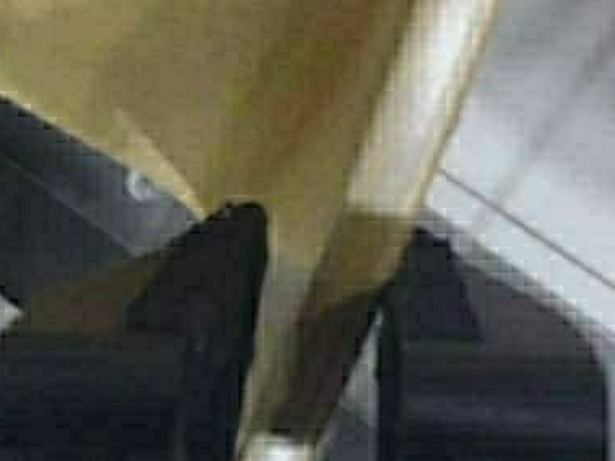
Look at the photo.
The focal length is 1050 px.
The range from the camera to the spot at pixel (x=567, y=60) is 89.9 cm.
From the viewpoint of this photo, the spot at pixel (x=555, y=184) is 95.8 cm away.
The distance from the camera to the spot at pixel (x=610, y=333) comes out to 100.8 cm.
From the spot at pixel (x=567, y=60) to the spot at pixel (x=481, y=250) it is 21.3 cm.
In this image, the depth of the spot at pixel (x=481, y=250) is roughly 101.8 cm.
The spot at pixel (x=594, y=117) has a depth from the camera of 91.4 cm.
